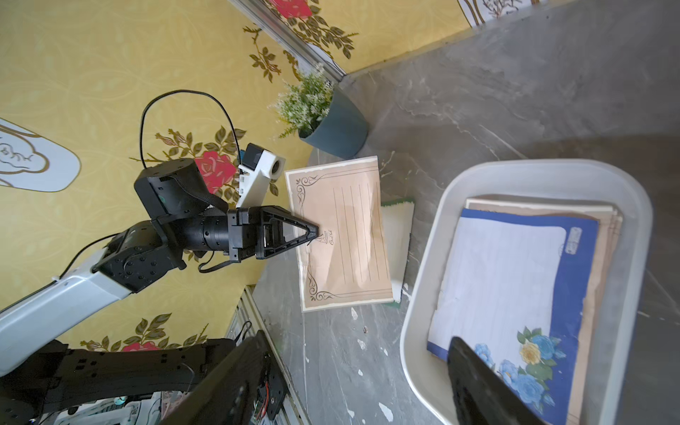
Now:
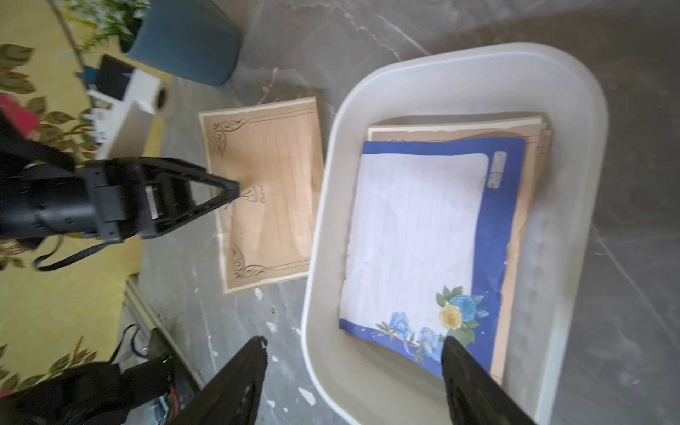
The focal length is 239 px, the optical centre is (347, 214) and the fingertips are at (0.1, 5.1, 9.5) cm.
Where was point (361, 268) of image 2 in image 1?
[451, 302]
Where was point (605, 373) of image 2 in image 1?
out of view
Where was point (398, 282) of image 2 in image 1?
[483, 318]
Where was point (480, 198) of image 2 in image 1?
[558, 260]
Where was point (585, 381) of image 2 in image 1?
out of view
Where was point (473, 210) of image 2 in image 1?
[552, 268]
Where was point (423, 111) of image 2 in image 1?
[513, 192]
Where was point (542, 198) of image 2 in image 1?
[615, 268]
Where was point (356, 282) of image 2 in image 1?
[445, 312]
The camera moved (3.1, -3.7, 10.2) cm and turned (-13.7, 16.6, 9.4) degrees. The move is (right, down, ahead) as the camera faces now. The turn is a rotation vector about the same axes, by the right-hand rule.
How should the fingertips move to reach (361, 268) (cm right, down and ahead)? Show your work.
Same point in image 1: (451, 302)
Lens distortion: small, but non-square pixels can throw off triangulation
Estimated depth: about 22.3 cm
Right of the camera: about 1.3 cm
Down from the camera: about 4.7 cm
Offset = (right, down, depth) - fingertips = (1.3, 4.7, 22.3) - (0.1, 5.1, 9.5) = (1.2, -0.4, 12.8) cm
Between the fingers? no
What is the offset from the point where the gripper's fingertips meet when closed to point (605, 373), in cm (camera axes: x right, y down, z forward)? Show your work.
Same point in image 1: out of view, so can't triangulate
Estimated depth: about 15.4 cm
Right of the camera: about 16.7 cm
Down from the camera: about 9.6 cm
Offset = (right, down, depth) - fingertips = (16.7, 9.6, 15.4) - (0.1, 5.1, 9.5) = (16.6, 4.5, 5.9) cm
Between the fingers? no
